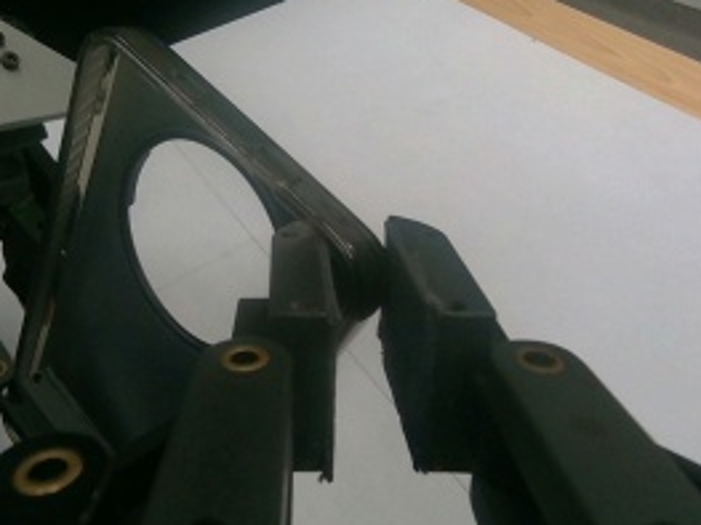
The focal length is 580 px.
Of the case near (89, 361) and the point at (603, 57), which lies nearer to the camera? The case near (89, 361)
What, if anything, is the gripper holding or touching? The gripper appears to have its jaws around the edge of a dark item that has a large round opening.
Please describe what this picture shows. The picture shows the black jaws of a gripper at the edge of a dark, flat-sided item with a large round opening, above a pale surface with a wood-coloured strip in the upper right corner.
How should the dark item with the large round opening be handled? It should be gripped gently by its rim so that it is not bent or scratched.
